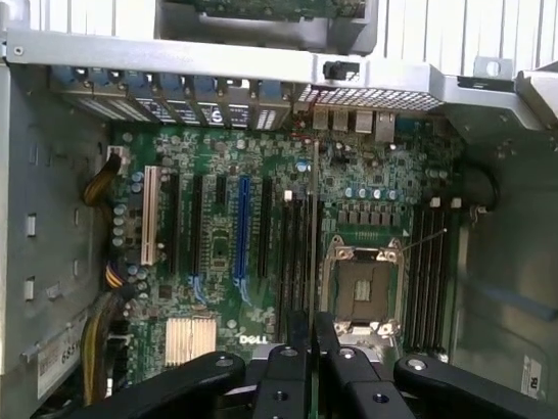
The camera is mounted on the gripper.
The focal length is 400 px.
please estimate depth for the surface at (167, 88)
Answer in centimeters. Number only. 23.4
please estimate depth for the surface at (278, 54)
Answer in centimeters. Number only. 21.2
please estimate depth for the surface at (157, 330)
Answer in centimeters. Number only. 36.1
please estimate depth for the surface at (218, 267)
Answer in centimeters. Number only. 36.4
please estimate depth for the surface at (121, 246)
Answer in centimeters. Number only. 35.4
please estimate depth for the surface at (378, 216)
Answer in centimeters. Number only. 37.0
